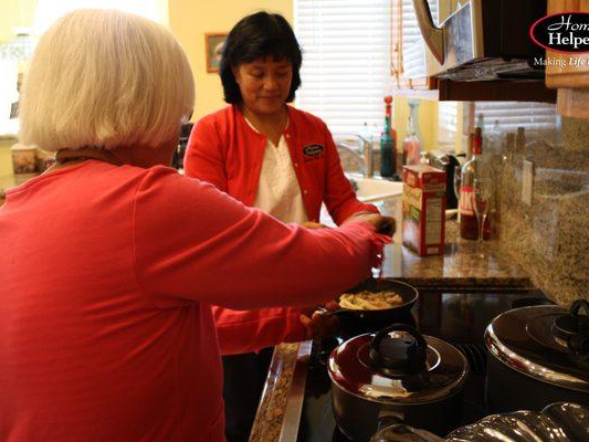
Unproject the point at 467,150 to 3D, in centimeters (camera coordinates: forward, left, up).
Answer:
(215, -64, 26)

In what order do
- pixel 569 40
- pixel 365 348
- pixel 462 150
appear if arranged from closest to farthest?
1. pixel 569 40
2. pixel 365 348
3. pixel 462 150

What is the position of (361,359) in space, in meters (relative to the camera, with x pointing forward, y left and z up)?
(0.88, -0.10, -0.21)

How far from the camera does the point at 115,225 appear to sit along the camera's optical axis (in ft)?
2.41

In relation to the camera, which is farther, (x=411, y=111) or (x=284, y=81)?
(x=411, y=111)

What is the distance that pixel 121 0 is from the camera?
4.26 metres

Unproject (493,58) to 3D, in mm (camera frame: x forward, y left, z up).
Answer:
(697, -238, 195)

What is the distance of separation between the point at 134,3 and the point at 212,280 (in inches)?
156

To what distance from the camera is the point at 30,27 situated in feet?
15.4

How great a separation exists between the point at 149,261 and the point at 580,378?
0.55 metres

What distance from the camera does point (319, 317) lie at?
3.92 feet

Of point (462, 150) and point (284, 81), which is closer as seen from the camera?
point (284, 81)

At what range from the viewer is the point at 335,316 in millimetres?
1219

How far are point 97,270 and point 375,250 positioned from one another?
1.38 ft

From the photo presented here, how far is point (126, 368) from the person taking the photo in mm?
788

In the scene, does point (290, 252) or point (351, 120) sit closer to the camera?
point (290, 252)

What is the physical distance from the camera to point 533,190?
5.16 feet

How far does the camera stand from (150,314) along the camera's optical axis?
78 centimetres

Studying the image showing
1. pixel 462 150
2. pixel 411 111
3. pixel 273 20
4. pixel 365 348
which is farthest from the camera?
pixel 411 111

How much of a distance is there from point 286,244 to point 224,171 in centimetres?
99

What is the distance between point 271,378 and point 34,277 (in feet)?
1.66

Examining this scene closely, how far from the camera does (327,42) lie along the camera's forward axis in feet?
12.8

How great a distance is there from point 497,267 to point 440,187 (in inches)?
11.2
